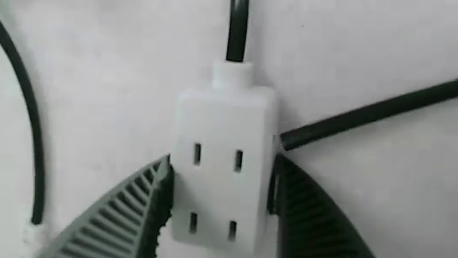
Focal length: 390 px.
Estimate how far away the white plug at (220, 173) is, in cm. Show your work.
True size ≈ 5.7 cm
Edges: (211, 248), (234, 63)
Size in the image = sqrt((234 - 211)^2 + (248 - 63)^2) = 186 px
Distance from the camera = focal length * true size / size in the image = 390 * 5.7 / 186 = 12.0 cm
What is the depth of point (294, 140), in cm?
13.1
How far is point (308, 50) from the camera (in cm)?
12.8
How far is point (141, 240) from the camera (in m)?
0.089
